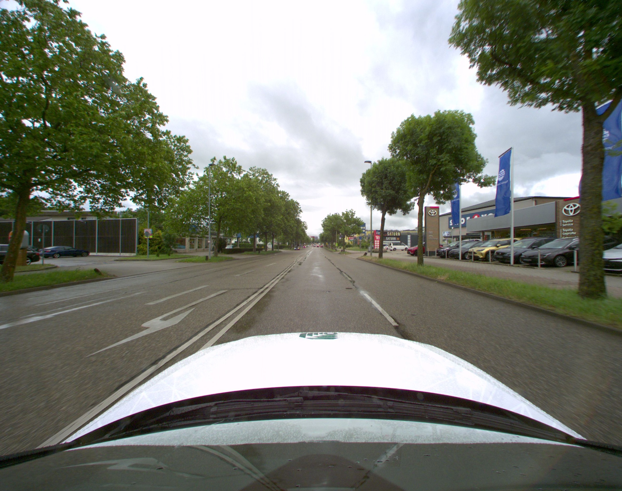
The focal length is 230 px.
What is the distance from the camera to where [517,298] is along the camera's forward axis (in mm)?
5689

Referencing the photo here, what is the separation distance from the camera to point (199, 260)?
23.7 m

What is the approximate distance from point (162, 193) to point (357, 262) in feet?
50.1

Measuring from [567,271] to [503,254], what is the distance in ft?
16.4

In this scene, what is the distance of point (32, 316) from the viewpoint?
18.0 ft

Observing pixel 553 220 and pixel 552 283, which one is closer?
pixel 552 283

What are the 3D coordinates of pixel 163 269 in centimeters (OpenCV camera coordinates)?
(-1096, 183, 1677)

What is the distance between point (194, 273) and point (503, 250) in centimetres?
1980

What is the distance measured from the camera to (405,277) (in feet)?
35.2

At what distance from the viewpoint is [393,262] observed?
15578 mm

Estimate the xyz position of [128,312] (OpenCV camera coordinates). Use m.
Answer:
(-4.52, 1.63, 5.63)

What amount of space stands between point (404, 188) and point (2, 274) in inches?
892

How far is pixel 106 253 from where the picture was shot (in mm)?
31271

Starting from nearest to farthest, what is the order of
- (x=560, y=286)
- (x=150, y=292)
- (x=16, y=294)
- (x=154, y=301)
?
(x=560, y=286), (x=154, y=301), (x=150, y=292), (x=16, y=294)

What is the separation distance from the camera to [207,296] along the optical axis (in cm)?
729

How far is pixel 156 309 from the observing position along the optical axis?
5824mm

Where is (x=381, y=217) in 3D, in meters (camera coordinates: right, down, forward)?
(5.82, -2.30, 20.39)

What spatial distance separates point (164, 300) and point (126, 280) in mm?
6592

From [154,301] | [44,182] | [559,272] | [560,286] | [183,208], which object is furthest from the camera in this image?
[183,208]

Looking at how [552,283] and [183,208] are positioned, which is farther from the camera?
[183,208]

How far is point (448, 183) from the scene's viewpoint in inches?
484

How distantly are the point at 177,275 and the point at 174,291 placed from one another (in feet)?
21.0

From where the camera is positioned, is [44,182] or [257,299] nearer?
[257,299]
